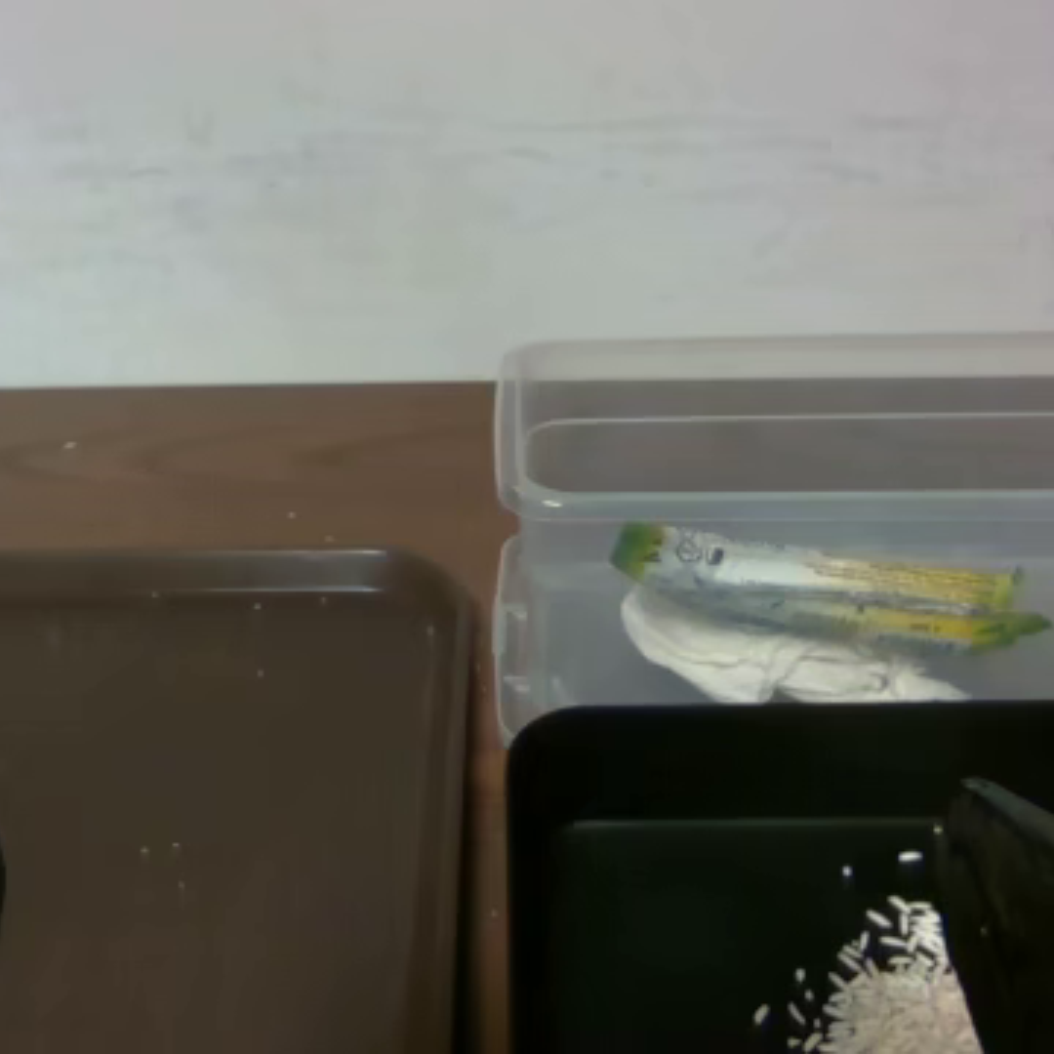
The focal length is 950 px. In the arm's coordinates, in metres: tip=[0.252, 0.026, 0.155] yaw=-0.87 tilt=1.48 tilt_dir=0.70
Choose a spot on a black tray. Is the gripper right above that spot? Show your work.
Black tray: pixel (695, 809)
Where the gripper would land: below the image
Error right in the image ≈ 0.068 m
Error up in the image ≈ 0.155 m
Image right, in the arm's axes = (cos(yaw), sin(yaw)) = (cos(-0.87), sin(-0.87)) = (0.645, -0.764)
Image up, in the arm's axes = (-sin(yaw), cos(yaw)) = (0.764, 0.645)
Move = error right * image right + error up * image up = 0.068 * (0.645, -0.764) + 0.155 * (0.764, 0.645) = (0.162, 0.048) m
Target = tip + move = (0.252, 0.026) + (0.162, 0.048) = (0.414, 0.074) m
Distance to move = sqrt(0.162^2 + 0.048^2) = 0.169 m
Lined up (within 0.02 m)? 0.169 >= 0.02, so no
